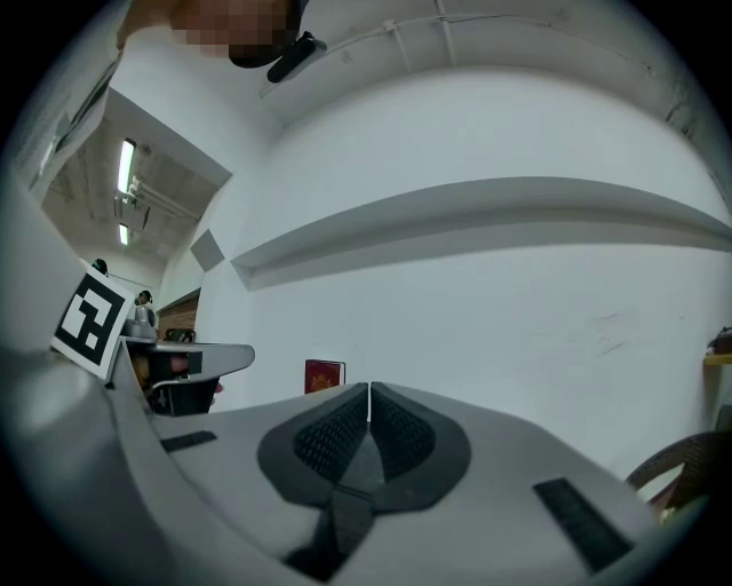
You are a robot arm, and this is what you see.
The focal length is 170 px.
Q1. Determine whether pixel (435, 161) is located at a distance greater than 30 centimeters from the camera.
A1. yes

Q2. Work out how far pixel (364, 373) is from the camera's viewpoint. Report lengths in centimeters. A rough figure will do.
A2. It's 56 centimeters away.

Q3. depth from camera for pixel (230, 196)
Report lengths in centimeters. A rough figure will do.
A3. Its depth is about 86 centimeters.

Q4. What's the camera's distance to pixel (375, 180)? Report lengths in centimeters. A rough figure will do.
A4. Close to 53 centimeters.

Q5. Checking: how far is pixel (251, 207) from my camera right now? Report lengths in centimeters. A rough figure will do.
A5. That's 91 centimeters.

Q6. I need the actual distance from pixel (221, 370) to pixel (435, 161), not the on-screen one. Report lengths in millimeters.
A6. Best guess: 685 millimeters.

